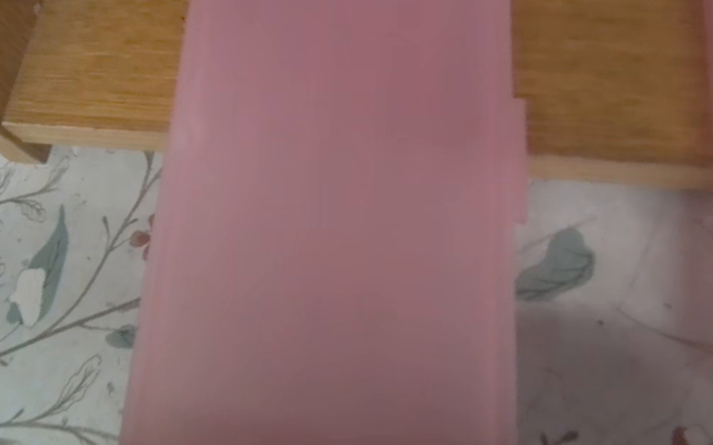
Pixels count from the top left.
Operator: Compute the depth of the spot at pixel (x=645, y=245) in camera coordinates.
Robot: Estimated at 14.0 centimetres.
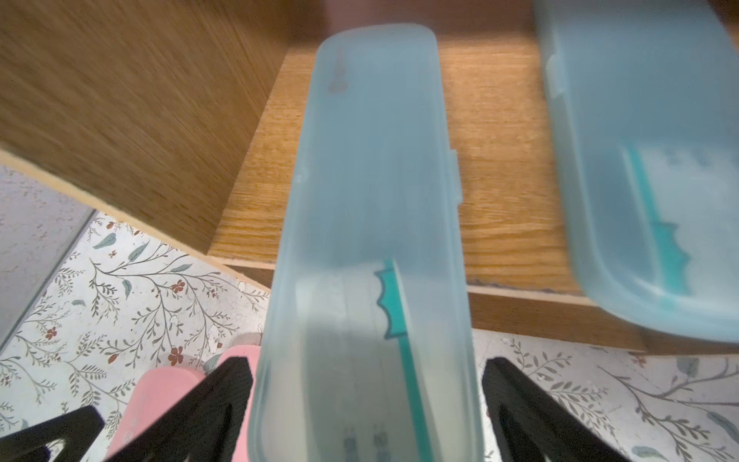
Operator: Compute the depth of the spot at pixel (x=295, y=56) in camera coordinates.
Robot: Estimated at 19.3 centimetres.
